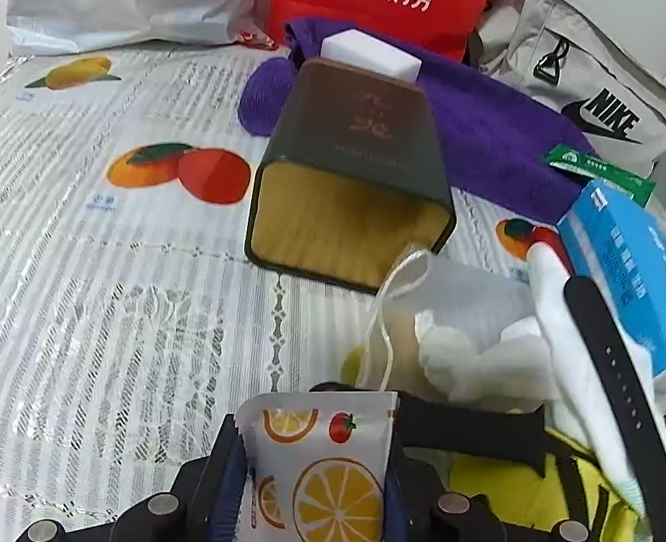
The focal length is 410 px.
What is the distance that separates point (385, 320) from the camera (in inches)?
7.38

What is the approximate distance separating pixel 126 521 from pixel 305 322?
0.120 meters

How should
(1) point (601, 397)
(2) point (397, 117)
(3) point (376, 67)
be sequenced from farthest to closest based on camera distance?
(3) point (376, 67) → (2) point (397, 117) → (1) point (601, 397)

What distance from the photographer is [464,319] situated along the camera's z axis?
0.203 m

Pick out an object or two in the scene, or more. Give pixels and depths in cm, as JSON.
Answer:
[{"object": "fruit-printed packet", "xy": [320, 500], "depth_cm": 9.1}, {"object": "table", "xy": [14, 327], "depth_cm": 13.3}]

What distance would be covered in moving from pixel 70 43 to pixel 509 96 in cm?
46.8

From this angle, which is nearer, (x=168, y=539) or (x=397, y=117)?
(x=168, y=539)

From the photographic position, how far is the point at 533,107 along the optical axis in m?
0.418

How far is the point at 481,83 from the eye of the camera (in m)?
0.412

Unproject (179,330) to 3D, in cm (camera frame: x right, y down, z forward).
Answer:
(-6.2, 2.3, 15.7)

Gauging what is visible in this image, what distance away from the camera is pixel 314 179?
15.1 cm

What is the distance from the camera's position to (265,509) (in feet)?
0.312

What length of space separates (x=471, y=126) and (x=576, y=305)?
0.825 feet

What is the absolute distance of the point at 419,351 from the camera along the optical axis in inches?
6.87

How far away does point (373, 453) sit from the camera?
0.301 feet

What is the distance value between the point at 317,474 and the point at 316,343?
0.081 meters

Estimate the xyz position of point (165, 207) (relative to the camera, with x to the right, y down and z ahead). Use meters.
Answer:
(-0.086, -0.035, 0.198)

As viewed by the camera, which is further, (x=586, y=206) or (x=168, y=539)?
(x=586, y=206)
